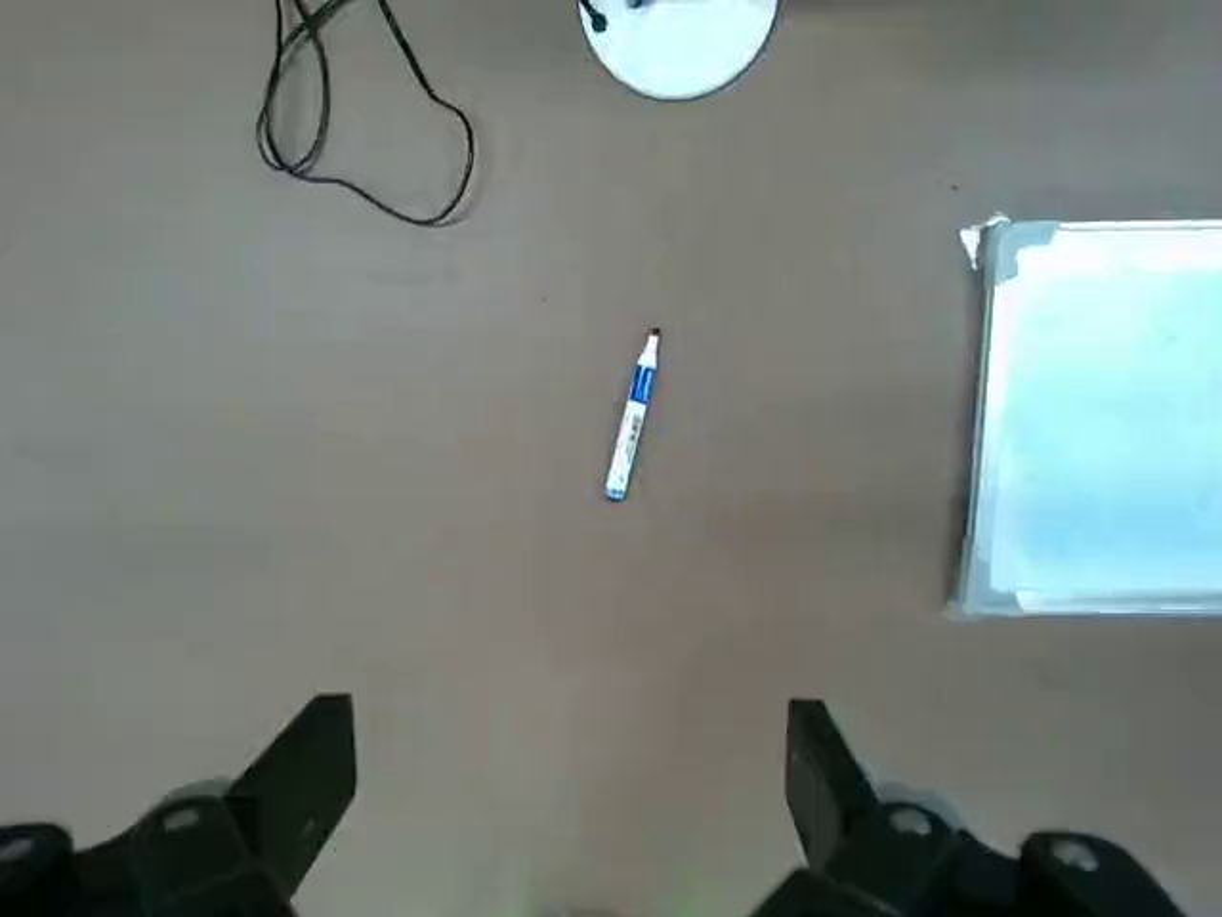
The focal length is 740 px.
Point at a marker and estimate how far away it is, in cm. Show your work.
Pixel: (646, 363)
Endpoints: (613, 499), (655, 330)
Size in pixels = √((655 - 613)² + (499 - 330)²) = 174 px
Physical size ≈ 13.4 cm
Distance = focal length · physical size / size in pixels = 740 · 13.4 / 174 = 57.0 cm
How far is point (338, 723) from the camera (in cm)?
13.3
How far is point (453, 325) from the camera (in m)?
0.568
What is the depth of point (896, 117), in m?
0.525
